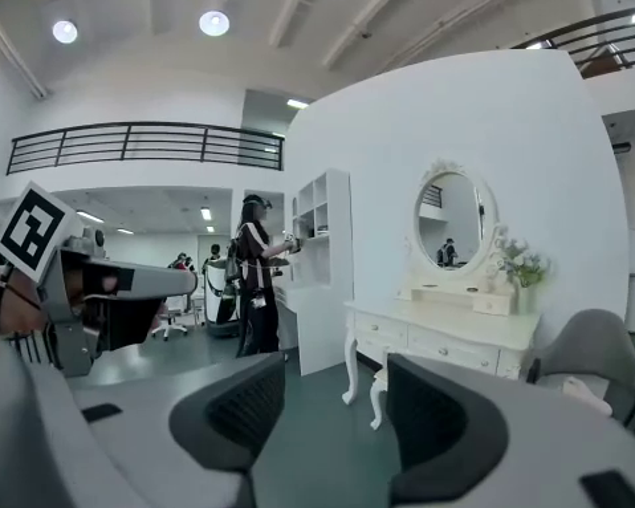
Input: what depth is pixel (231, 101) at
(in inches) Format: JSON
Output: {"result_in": 136.6}
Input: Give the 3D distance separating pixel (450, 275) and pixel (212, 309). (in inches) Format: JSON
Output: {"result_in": 109.3}
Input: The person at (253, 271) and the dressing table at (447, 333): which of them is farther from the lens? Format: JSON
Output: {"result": "person"}
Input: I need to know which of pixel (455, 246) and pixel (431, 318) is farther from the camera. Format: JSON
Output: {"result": "pixel (455, 246)"}
